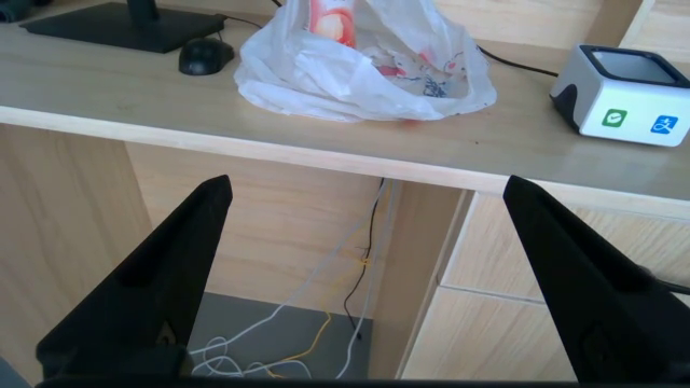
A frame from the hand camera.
Ranking the point at (609, 208) and the point at (156, 185) by distance from the camera, which comes out farther?
Answer: That's the point at (156, 185).
Camera-to-point at (211, 296) range?
Answer: It's about 47 inches away.
How far does the point at (401, 266) lie from the point of view of this shot?
Answer: Approximately 25 inches.
what depth is the point at (322, 19) at
Answer: About 15 inches.
How much distance lies between the point at (275, 267) and the point at (156, 185), point to point?
Answer: Roughly 16 inches in a straight line.
what is distance between the point at (243, 290) and the point at (609, 208)
Answer: Best guess: 42 inches.
Let me know the depth of the point at (275, 267).
Answer: I'd say 42 inches.
